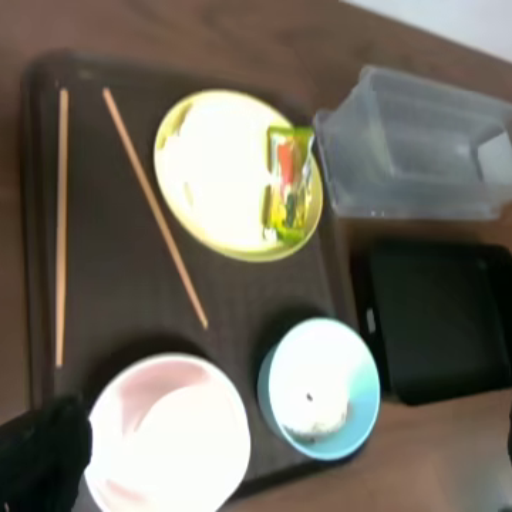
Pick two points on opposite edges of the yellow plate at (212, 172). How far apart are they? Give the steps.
Real size ≈ 18.6 cm
Opposite edges: (184, 98), (289, 253)
Size in the image = √((289 − 184)² + (253 − 98)²) = 187 px
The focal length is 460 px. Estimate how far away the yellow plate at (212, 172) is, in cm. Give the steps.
Distance = focal length × real size ÷ size in the image = 460 × 18.6 ÷ 187 = 45.8 cm
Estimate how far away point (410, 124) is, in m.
0.631
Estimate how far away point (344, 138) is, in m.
0.539
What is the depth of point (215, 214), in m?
0.454
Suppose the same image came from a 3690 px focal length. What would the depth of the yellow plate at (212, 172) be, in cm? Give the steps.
Distance = focal length × real size ÷ size in the image = 3690 × 18.6 ÷ 187 = 367.0 cm
